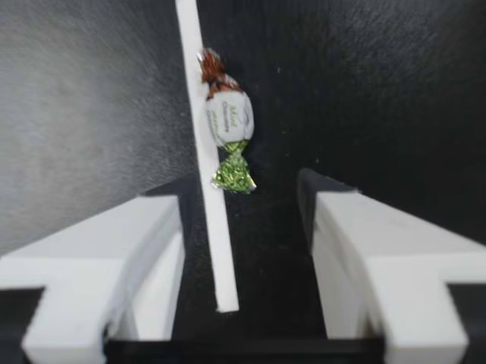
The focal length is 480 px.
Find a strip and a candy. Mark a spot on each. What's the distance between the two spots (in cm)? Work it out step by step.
Strip: at (209, 198), depth ≈ 22.3 cm
Candy: at (228, 117), depth ≈ 20.6 cm
Gap in the image plane ≈ 3.6 cm
Depth gap = 22.3 - 20.6 = 1.7 cm
Total distance = √(gap in the image plane² + depth gap²) = √(3.6² + 1.7²) = 4.0 cm
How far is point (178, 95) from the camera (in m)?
0.226
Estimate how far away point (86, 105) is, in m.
0.231
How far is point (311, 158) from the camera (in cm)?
22.0
